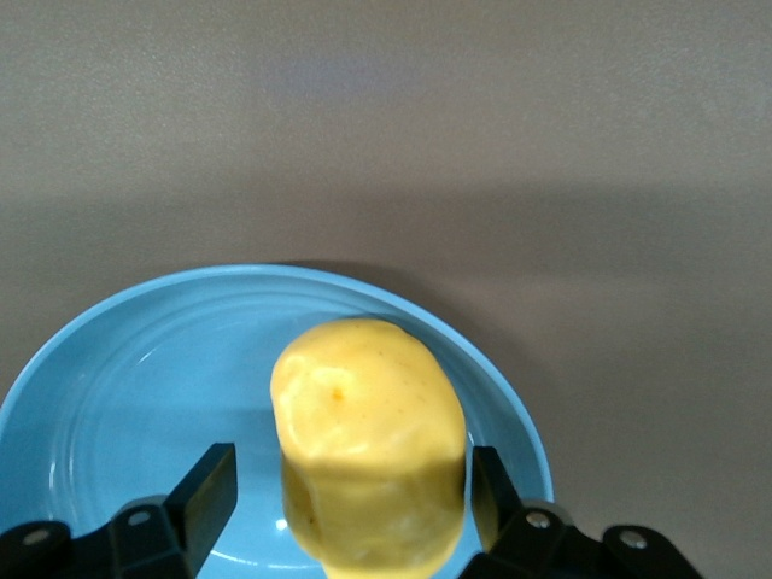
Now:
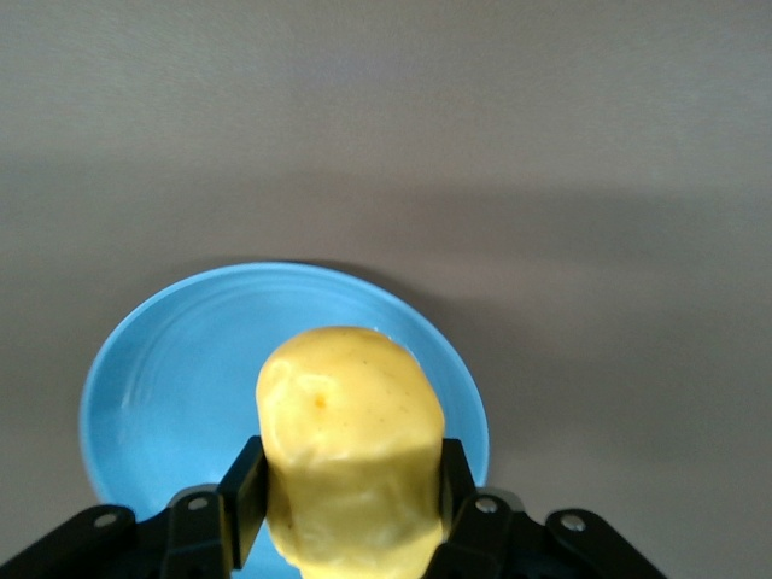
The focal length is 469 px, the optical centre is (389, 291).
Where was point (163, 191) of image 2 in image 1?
[82, 180]
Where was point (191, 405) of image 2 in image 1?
[145, 469]
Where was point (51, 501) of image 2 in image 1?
out of view
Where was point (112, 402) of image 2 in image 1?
[34, 473]
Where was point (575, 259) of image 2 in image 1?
[651, 233]
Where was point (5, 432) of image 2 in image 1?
out of view
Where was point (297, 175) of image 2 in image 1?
[261, 144]
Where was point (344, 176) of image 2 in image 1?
[326, 141]
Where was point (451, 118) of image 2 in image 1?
[468, 48]
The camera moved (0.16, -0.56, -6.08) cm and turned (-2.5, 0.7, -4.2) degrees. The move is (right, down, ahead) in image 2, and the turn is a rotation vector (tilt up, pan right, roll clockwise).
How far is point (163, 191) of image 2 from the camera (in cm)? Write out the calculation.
Match in image 1: (82, 180)
Lens distortion: small
With the camera's turn undone = (82, 180) rotated by (2.5, -0.7, 4.2) degrees = (80, 134)
Disparity in x = 80 − 163 = -83 px
Pixels from centre = 80 − 389 = -309 px
Depth = (focal length × move right − pixels from centre × move ahead) ÷ disparity = (469 × 0.16 − (-309) × (-6.08)) ÷ (-83) = (75.04 − 1878.72) ÷ (-83) = -1803.68 ÷ (-83) = 21.7 cm
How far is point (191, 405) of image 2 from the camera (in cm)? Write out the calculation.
Match in image 1: (145, 469)
Lens distortion: small
With the camera's turn undone = (145, 469) rotated by (2.5, -0.7, 4.2) degrees = (130, 429)
Disparity in x = 130 − 191 = -61 px
Pixels from centre = 130 − 389 = -259 px
Depth = (focal length × move right − pixels from centre × move ahead) ÷ disparity = (469 × 0.16 − (-259) × (-6.08)) ÷ (-61) = (75.04 − 1574.72) ÷ (-61) = -1499.68 ÷ (-61) = 24.6 cm
